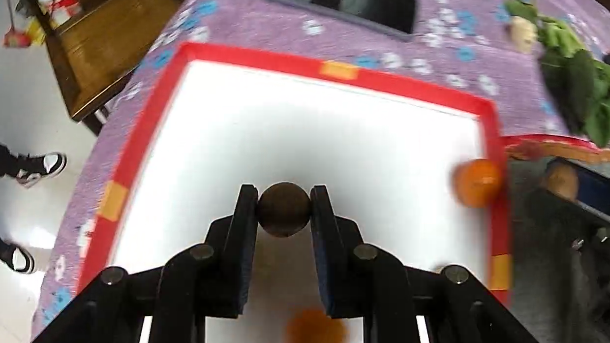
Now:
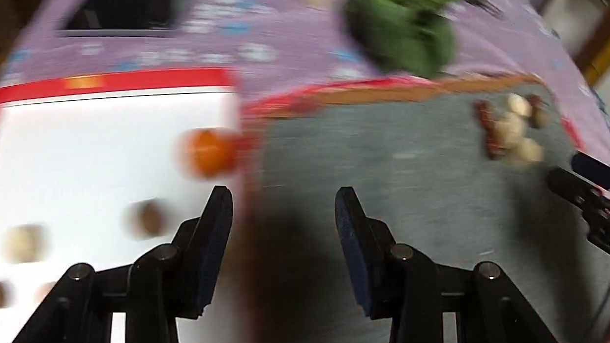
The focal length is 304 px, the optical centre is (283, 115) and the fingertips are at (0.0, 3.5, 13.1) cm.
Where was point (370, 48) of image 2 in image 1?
[568, 108]
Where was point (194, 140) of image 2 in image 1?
[472, 170]
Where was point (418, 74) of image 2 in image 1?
[591, 139]
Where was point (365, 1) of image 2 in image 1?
[581, 68]
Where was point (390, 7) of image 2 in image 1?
[594, 79]
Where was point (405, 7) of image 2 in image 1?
[601, 81]
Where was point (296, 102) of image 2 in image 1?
[531, 148]
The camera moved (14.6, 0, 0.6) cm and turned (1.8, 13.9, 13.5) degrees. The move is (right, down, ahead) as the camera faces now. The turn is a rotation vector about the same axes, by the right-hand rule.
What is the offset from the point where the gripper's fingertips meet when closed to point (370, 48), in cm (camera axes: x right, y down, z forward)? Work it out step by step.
Match in image 1: (568, 108)
Lens distortion: too large to triangulate
Depth: about 26.9 cm
Right of the camera: about 8.1 cm
Down from the camera: about -6.2 cm
From the fingertips = (right, down, depth) - fingertips = (8.1, -6.2, 26.9) - (0.0, 3.5, 13.1) = (8.1, -9.7, 13.8) cm
Between the fingers? no
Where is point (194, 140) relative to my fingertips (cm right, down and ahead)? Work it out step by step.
Match in image 1: (472, 170)
Lens distortion: too large to triangulate
Depth: about 18.4 cm
Right of the camera: about -5.6 cm
Down from the camera: about 1.5 cm
From the fingertips = (right, down, depth) - fingertips = (-5.6, 1.5, 18.4) - (0.0, 3.5, 13.1) = (-5.6, -2.0, 5.3) cm
Between the fingers? no
